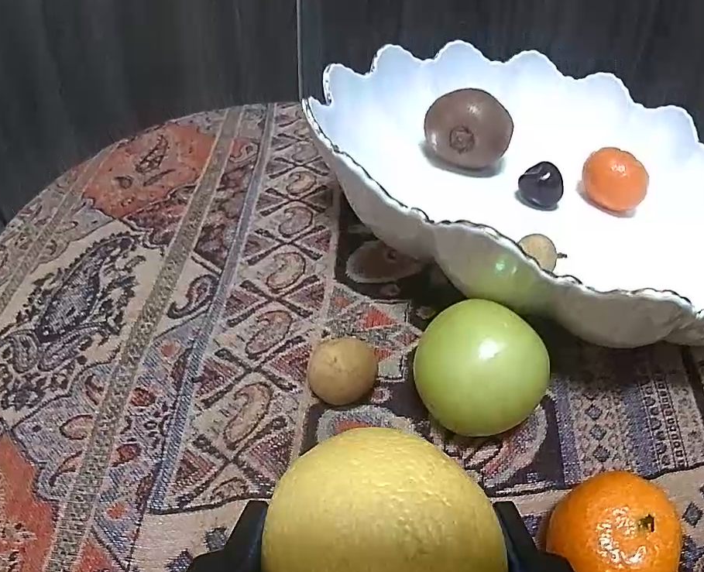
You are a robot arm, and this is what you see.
**Question:** Could you estimate how far the point at [546, 195] is from the camera? Use cm. A rough figure will do.
**Answer:** 26 cm.

**Question:** Find any cloth. Give the pixel, then the depth in cm.
**Answer:** [269, 393], 18 cm

**Question:** What is the depth value of the point at [273, 306]? Use cm. A rough figure will do.
**Answer:** 21 cm.

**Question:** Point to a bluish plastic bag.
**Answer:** This photo doesn't show any bluish plastic bag.

